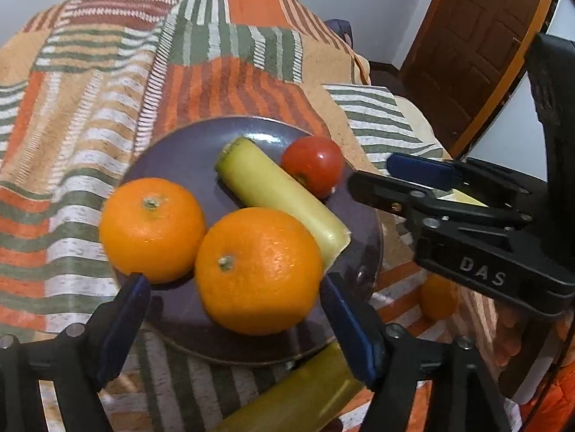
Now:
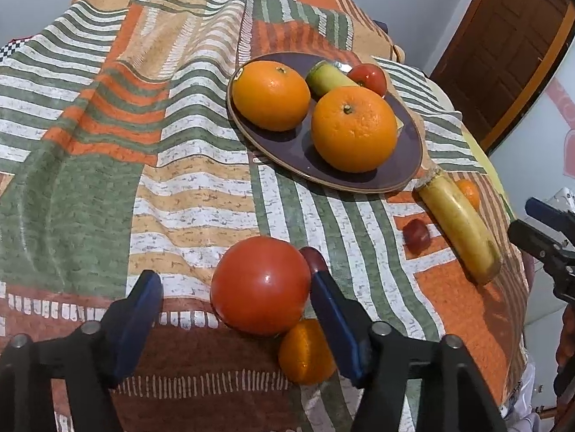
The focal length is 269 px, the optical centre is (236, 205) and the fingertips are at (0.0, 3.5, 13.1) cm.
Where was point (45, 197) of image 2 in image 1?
out of view
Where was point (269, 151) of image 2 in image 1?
[151, 318]
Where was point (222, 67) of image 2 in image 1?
[107, 171]
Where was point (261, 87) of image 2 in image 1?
[127, 236]
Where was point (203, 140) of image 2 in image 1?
[76, 312]
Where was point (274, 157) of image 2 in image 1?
[155, 329]
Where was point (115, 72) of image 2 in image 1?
out of view
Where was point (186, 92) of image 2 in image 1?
[59, 231]
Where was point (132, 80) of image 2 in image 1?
[18, 203]
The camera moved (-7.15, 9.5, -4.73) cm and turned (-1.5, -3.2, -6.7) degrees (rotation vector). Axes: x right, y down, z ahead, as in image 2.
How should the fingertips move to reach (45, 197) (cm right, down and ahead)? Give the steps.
In image 1: out of view, so can't triangulate
Depth by eye ≈ 14.4 cm
Right of the camera ≈ -12.6 cm
Down from the camera ≈ -0.5 cm
Offset = (right, down, depth) - fingertips = (-12.6, -0.5, 14.4) - (0.0, 3.5, 13.1) = (-12.6, -4.0, 1.3) cm
Between the fingers? no
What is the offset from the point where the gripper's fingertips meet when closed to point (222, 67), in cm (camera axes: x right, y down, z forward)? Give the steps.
In image 1: (107, 171)
Lens distortion: too large to triangulate
Depth by eye ≈ 24.1 cm
Right of the camera ≈ -1.4 cm
Down from the camera ≈ -13.6 cm
Offset = (right, down, depth) - fingertips = (-1.4, -13.6, 24.1) - (0.0, 3.5, 13.1) = (-1.4, -17.1, 11.0) cm
Between the fingers? no
